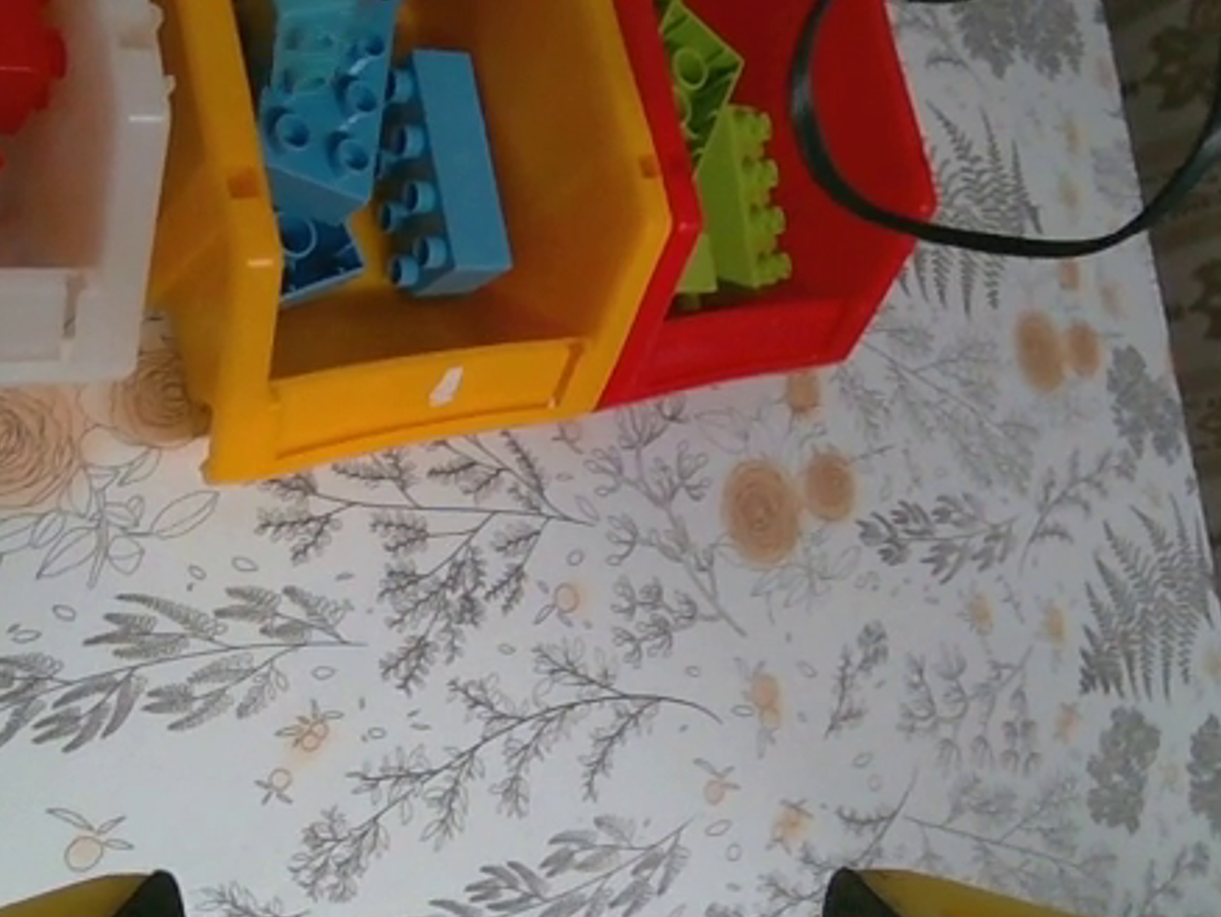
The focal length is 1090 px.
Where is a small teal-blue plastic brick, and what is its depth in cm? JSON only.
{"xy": [439, 188], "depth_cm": 29.7}
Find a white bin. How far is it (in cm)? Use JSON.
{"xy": [48, 307], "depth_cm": 23.1}
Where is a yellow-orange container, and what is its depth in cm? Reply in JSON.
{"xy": [366, 369], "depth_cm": 26.7}
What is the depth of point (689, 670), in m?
0.372
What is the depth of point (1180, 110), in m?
0.635
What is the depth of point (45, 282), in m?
0.228
